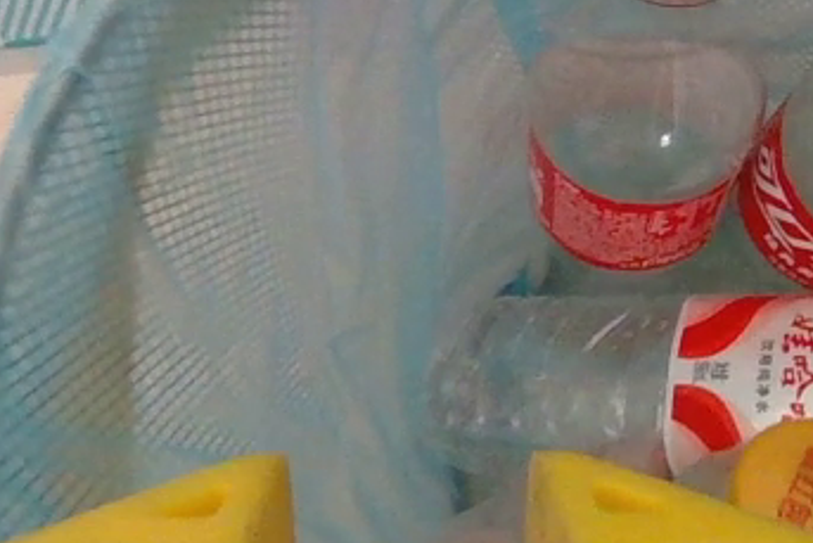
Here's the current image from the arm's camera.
> left or right for the bin at 155,148
left
> Find the depth of the bin at 155,148. In millimetres, please. No need to be exact.
189
